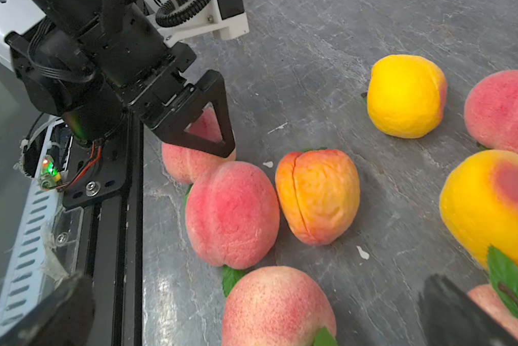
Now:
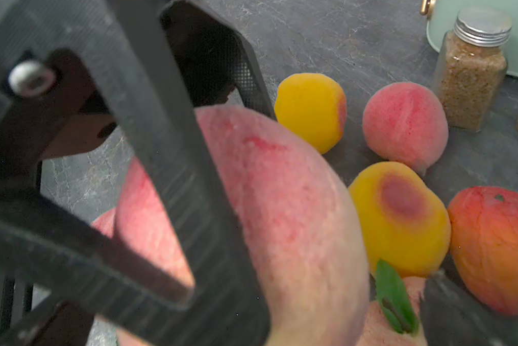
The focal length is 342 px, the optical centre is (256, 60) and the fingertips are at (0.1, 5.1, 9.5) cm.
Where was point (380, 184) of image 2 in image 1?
[493, 170]
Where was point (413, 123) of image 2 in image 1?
out of view
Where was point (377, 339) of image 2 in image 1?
[493, 320]
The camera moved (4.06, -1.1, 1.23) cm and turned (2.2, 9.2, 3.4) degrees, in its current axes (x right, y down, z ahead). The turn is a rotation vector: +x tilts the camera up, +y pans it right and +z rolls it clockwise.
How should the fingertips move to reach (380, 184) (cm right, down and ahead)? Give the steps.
Match in image 1: (493, 170)
Lens distortion: small
Without the rotation = (493, 170) rotated by (-2.2, -9.2, -3.4) degrees = (427, 162)
Parallax in x = 427 − 380 = 47 px
Pixels from centre = 427 − 256 = 171 px
Depth = (focal length × move right − pixels from centre × move ahead) ÷ parallax = (342 × 4.06 − 171 × 1.23) ÷ 47 = (1388.52 − 210.33) ÷ 47 = 1178.19 ÷ 47 = 25.1 cm
Right of the camera ≈ 9.1 cm
Down from the camera ≈ 8.5 cm
From the fingertips = (right, down, depth) − fingertips = (9.1, 8.5, 25.1) − (0.1, 5.1, 9.5) = (9.0, 3.4, 15.6) cm
Would closing now pinch that exact spot? no
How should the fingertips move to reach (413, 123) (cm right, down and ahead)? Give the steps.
Match in image 1: out of view, so can't triangulate
Depth ≈ 28.9 cm
Right of the camera ≈ 13.3 cm
Down from the camera ≈ 4.9 cm
From the fingertips = (right, down, depth) − fingertips = (13.3, 4.9, 28.9) − (0.1, 5.1, 9.5) = (13.2, -0.2, 19.4) cm
Would closing now pinch that exact spot? no
